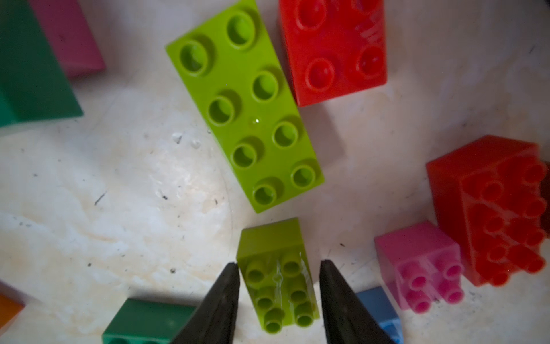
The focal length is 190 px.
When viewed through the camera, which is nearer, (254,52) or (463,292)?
(254,52)

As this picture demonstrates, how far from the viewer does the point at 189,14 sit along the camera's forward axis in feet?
0.245

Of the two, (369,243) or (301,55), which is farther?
(369,243)

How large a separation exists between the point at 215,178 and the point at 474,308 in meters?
0.190

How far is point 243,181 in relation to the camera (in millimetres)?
74

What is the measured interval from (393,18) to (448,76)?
1.38 inches

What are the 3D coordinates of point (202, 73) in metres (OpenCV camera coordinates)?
(-0.023, -0.028, 0.061)

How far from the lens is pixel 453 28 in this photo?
0.261 feet

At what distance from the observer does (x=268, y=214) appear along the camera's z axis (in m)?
0.103

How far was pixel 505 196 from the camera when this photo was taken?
0.082 metres

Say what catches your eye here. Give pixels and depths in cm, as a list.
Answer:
- small lime block [279, 285]: 9.1 cm
- lime eight-stud block [246, 110]: 6.7 cm
- larger red block [488, 208]: 8.4 cm
- pink block [420, 265]: 9.2 cm
- red four-stud block [332, 51]: 6.2 cm

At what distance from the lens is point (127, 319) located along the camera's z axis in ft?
0.353

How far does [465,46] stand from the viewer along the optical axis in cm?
8.2

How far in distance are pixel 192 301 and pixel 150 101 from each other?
111 millimetres

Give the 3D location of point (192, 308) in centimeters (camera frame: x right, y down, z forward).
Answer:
(-5.2, 8.0, 11.9)

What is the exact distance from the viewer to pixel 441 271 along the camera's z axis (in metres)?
0.090

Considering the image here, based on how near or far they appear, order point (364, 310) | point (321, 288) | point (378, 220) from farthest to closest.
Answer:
point (378, 220)
point (321, 288)
point (364, 310)

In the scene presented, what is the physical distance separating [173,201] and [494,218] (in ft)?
0.491
